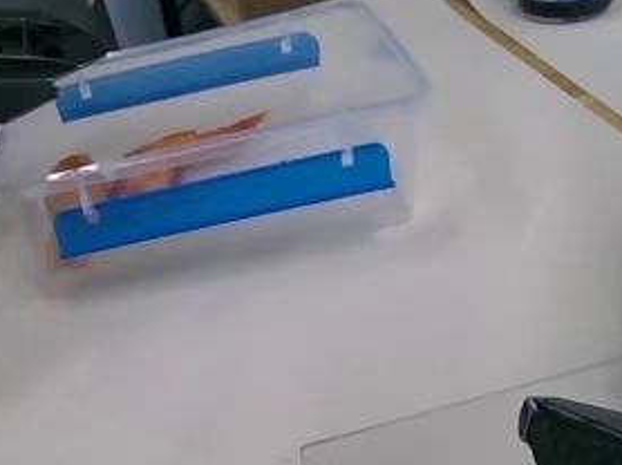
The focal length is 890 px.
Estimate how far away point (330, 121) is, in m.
0.37
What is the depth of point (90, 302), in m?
0.42
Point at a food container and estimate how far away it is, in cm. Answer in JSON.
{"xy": [260, 133], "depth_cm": 37.5}
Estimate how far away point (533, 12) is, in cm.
55.2
